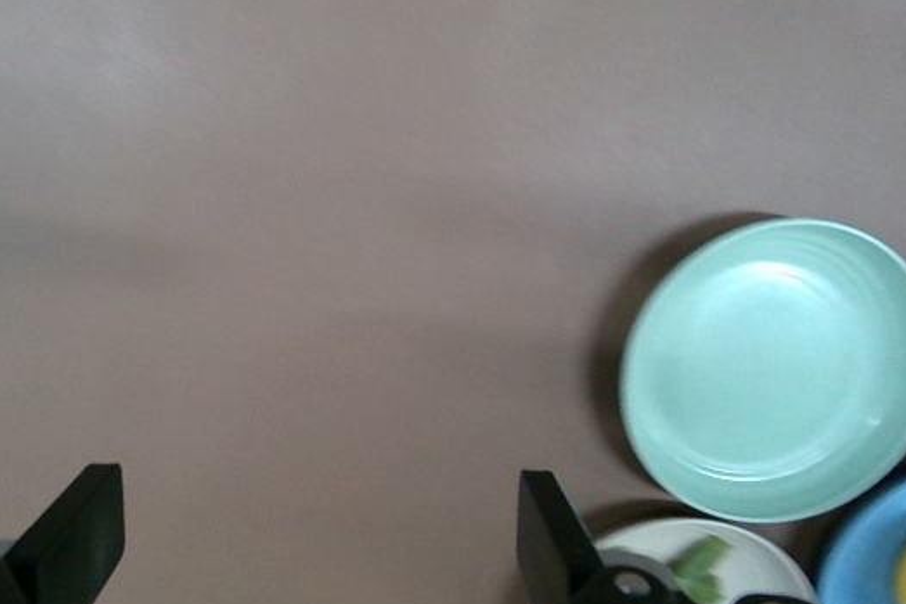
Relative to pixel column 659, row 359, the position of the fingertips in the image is lower.
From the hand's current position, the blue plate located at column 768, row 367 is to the right.
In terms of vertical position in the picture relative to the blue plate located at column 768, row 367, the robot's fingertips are further down.
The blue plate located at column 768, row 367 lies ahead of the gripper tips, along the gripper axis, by 26 cm.
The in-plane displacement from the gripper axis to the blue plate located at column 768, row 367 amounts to 27 cm right and 4 cm down.
